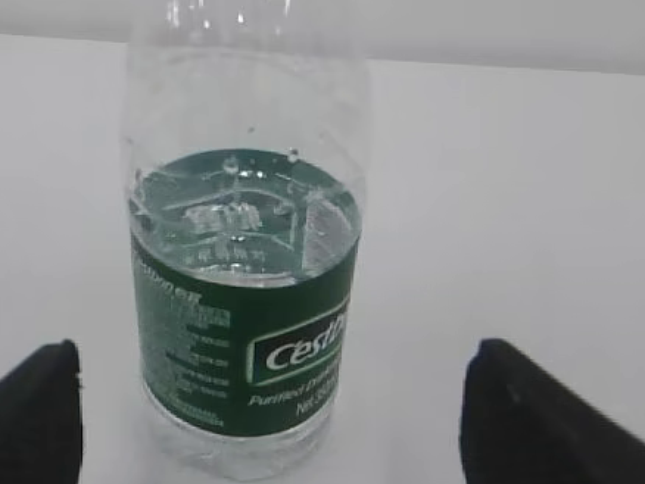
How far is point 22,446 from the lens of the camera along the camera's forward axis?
0.093 meters

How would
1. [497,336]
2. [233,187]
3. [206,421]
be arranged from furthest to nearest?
[497,336] > [206,421] > [233,187]

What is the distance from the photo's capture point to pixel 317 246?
0.531 ft

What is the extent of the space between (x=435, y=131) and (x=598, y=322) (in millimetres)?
139

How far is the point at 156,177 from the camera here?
6.05 inches

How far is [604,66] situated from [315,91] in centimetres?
19.9

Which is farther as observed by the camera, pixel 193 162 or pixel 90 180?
pixel 90 180

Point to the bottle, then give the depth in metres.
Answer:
[242,286], 0.159 metres

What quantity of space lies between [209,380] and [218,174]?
57 millimetres

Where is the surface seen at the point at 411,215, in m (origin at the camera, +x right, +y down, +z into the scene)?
(0.039, -0.012, 0.318)

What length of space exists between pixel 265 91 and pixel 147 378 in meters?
0.233

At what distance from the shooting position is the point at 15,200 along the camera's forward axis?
304mm

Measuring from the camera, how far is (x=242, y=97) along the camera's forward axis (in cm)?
39.0

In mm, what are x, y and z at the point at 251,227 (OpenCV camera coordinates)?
(-15, -3, 154)

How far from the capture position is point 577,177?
1.153ft

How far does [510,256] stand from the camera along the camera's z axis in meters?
0.301

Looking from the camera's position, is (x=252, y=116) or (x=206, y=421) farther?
(x=252, y=116)

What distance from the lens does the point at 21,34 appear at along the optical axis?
45.0 cm
